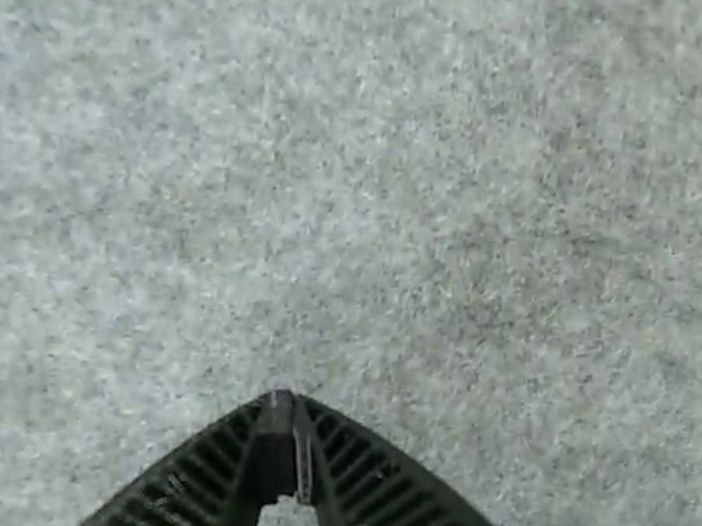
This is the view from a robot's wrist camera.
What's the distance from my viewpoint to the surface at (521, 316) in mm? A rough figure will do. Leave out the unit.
158
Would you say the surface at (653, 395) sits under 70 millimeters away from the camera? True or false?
false
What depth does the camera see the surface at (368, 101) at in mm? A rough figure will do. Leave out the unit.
161
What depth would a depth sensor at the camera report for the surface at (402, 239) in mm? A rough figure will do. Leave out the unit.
158
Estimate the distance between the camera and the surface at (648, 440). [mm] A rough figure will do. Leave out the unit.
158
